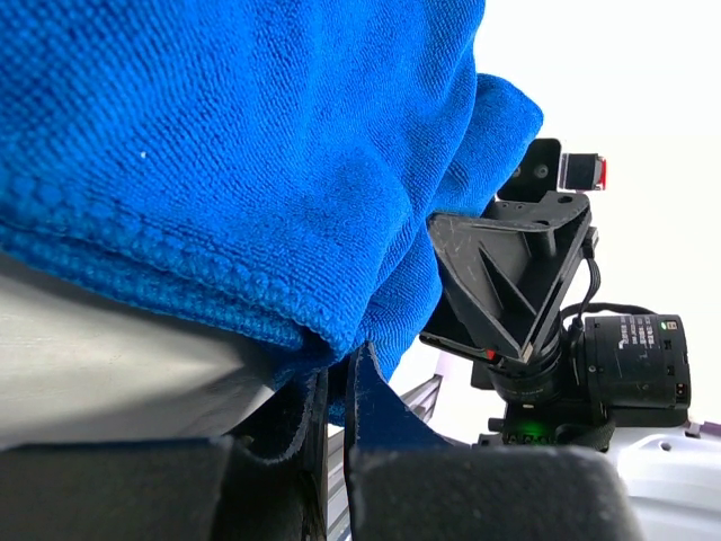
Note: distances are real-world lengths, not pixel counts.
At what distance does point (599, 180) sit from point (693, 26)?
641mm

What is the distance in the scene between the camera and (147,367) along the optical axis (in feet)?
0.286

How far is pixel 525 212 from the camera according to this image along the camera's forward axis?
0.218 metres

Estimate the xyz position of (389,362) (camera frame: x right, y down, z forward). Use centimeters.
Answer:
(0.7, 3.0, 14.8)

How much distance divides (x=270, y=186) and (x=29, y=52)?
4.5 cm

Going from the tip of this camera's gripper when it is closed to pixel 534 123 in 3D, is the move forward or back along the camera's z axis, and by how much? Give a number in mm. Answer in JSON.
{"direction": "forward", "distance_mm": 37}

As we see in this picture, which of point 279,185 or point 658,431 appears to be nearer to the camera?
point 279,185

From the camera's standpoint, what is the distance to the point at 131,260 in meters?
0.072

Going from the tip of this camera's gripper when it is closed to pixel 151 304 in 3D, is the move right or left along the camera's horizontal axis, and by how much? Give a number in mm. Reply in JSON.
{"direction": "left", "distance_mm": 31}

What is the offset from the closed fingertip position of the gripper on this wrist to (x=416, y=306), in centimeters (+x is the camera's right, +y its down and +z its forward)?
(2.5, -1.4, 0.3)

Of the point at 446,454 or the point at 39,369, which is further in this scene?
the point at 39,369

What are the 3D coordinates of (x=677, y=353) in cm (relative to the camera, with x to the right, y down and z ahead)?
(17.6, 4.5, 24.7)

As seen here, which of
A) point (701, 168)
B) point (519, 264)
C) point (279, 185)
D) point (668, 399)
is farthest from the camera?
point (701, 168)

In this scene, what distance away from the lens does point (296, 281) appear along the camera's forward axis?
0.090 metres

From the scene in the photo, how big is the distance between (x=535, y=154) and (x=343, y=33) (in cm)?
20.5

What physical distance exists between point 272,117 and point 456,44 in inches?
3.12

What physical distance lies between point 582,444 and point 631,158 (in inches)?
22.44

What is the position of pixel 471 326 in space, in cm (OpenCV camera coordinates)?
(4.6, 2.3, 19.7)

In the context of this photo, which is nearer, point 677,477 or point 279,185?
point 279,185

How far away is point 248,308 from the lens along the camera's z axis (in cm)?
9.1

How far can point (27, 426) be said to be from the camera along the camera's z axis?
0.067 metres

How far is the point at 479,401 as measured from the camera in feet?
2.304

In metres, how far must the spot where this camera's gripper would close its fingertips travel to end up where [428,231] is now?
0.050

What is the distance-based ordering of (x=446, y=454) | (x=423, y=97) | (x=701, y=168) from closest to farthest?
(x=446, y=454)
(x=423, y=97)
(x=701, y=168)

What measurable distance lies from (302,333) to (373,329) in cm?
4.0

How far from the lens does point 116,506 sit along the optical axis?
0.030 metres

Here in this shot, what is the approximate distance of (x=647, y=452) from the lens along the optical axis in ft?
0.939
